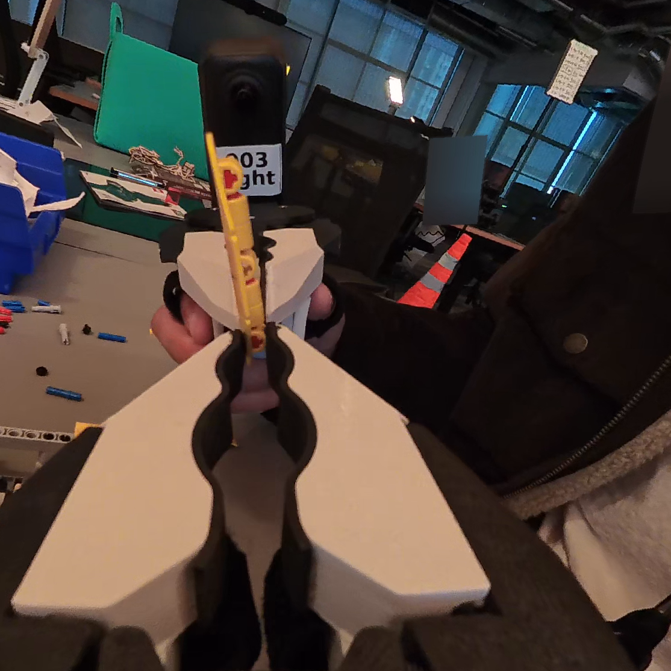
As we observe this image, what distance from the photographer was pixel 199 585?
0.064 meters

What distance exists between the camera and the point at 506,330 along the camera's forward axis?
39.4 cm

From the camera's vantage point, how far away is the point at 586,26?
18.757 feet

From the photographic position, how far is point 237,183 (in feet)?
0.412

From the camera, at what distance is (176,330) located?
247 mm

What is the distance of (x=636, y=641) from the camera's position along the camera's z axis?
0.271 metres

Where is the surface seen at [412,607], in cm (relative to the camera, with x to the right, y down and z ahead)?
(0.9, 3.6, 6.3)

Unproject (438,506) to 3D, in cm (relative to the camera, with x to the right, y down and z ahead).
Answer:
(1.6, 2.8, 8.0)

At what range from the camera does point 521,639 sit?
0.061 m

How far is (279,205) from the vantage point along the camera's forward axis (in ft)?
0.962

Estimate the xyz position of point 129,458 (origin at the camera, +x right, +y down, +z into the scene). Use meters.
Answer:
(-0.038, 0.022, 0.081)

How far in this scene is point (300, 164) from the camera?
140.8cm
